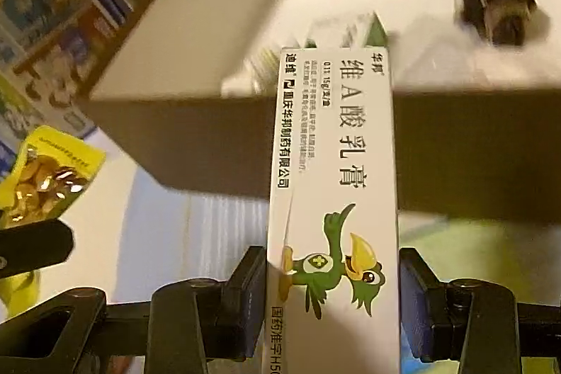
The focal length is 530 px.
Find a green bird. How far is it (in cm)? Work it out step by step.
Location: (319, 265)
Endpoints: (282, 293), (373, 253)
Span in the image = √((373 − 282)² + (293 − 253)²) = 99 px
Actual span ≈ 2.5 cm
Depth = focal length × actual span / span in the image = 530 × 2.5 / 99 = 13.4 cm
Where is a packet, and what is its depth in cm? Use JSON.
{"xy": [53, 174], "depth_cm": 22.5}
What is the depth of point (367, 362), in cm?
11.9
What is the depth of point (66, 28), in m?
0.456
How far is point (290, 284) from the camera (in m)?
0.130
